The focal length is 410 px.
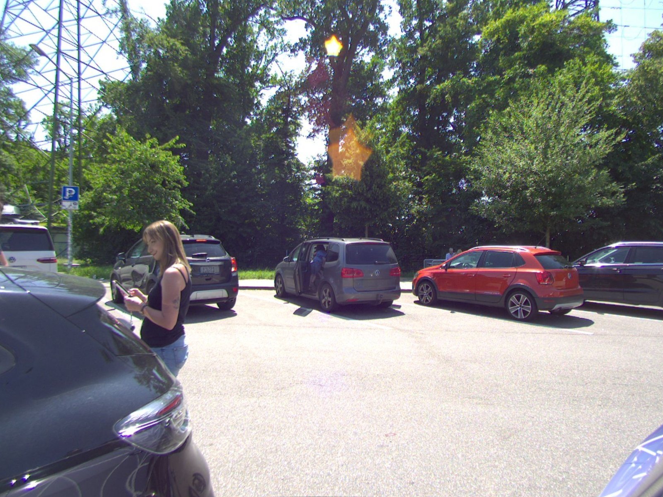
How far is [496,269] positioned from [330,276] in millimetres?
3554

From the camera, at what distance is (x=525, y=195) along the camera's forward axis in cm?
1784

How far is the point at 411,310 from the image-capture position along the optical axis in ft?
30.9

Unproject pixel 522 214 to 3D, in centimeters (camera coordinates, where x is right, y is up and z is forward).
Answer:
(837, 144, 1834)

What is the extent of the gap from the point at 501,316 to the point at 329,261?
3.83 meters

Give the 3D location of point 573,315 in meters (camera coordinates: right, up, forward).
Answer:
(5.15, -1.37, 8.96)

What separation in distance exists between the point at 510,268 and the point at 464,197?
16704mm

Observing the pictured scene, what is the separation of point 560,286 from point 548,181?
34.0 ft

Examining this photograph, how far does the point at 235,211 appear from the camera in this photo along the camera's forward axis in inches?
1081

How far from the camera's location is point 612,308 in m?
10.1

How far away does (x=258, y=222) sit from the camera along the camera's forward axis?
2884 centimetres

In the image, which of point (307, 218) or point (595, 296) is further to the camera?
point (307, 218)

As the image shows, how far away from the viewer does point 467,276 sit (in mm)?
9475

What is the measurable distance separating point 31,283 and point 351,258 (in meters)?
7.27

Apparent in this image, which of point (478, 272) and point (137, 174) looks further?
point (137, 174)

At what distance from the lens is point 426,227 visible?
2610cm

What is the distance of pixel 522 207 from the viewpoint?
1822 centimetres

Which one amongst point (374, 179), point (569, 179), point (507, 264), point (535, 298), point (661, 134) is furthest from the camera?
point (661, 134)

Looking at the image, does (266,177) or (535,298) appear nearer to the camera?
(535,298)

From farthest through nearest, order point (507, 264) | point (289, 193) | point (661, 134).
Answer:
point (289, 193) → point (661, 134) → point (507, 264)

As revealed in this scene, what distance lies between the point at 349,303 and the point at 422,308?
192cm

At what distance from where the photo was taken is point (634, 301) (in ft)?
31.0

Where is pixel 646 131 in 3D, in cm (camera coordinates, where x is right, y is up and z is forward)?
(1561, 559, 2086)
